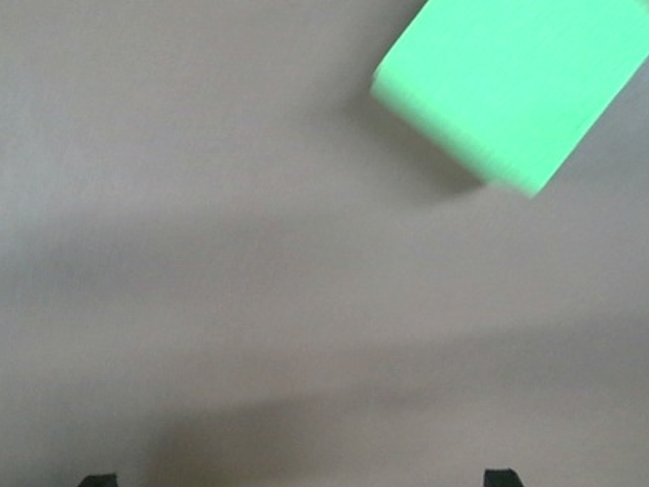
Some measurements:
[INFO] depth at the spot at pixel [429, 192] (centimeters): 24
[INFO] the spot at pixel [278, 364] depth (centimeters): 25
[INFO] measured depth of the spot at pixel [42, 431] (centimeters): 26
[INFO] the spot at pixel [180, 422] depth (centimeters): 26
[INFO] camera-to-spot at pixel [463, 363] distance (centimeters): 25
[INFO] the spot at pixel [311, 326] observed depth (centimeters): 25
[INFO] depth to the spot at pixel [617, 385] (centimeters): 25
